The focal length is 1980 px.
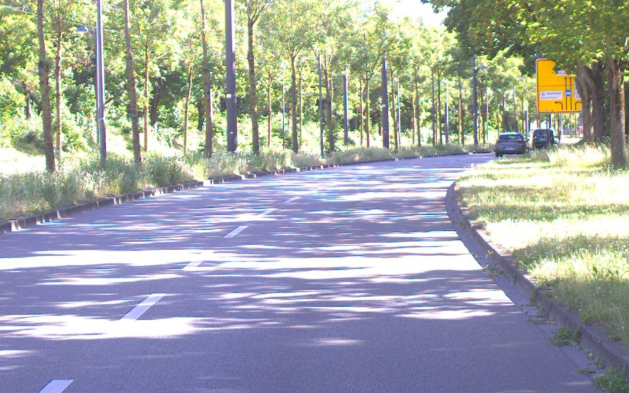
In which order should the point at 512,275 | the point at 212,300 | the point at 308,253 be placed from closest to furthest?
the point at 212,300 → the point at 512,275 → the point at 308,253

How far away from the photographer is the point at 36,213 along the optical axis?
98.4 feet

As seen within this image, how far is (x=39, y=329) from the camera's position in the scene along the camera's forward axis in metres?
14.8

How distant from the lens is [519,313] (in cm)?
1598

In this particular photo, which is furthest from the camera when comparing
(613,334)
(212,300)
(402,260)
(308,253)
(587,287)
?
(308,253)

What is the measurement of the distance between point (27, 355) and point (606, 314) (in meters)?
4.01

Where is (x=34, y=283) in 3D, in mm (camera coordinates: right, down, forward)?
(-2684, 827, 18943)

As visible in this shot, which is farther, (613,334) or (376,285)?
(376,285)

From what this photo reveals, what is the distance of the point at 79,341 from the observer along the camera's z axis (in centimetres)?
1392

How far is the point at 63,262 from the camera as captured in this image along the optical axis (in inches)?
848

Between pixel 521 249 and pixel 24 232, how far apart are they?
29.2 feet

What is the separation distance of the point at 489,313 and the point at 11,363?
15.6 feet

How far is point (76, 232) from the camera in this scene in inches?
1095

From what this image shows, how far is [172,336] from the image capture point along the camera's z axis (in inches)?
565

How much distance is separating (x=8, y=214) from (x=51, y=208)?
258 cm

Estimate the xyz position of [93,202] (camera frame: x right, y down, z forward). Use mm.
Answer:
(-3882, 108, 34805)

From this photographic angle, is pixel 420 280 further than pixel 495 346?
Yes

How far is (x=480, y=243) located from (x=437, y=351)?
11.8 m

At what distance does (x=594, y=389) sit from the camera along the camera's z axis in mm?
11543

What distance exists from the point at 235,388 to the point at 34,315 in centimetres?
466

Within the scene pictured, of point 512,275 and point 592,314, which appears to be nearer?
point 592,314

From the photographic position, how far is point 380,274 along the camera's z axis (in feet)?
65.9

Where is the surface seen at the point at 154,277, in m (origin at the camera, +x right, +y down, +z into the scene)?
(-1.58, 0.80, 19.65)
